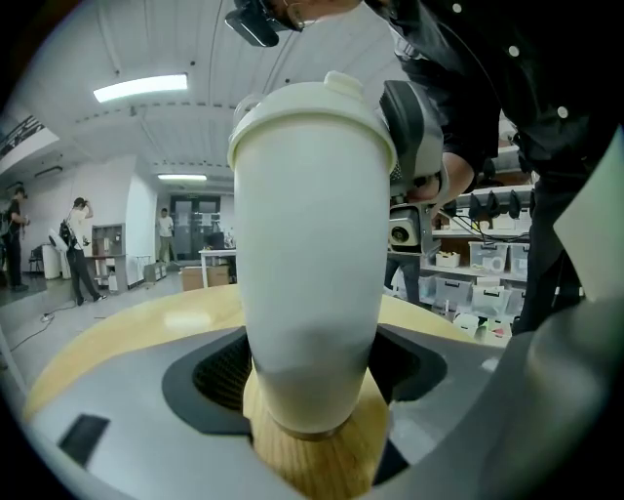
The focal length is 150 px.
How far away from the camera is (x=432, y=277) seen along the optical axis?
1548 mm

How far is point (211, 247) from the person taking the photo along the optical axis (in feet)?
6.899

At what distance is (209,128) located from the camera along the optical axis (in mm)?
1816

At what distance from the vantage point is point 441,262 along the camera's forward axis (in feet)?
4.947

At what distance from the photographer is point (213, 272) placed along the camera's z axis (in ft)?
6.547

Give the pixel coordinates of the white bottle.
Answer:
[310, 254]

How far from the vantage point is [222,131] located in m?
1.975

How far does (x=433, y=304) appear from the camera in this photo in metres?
1.563
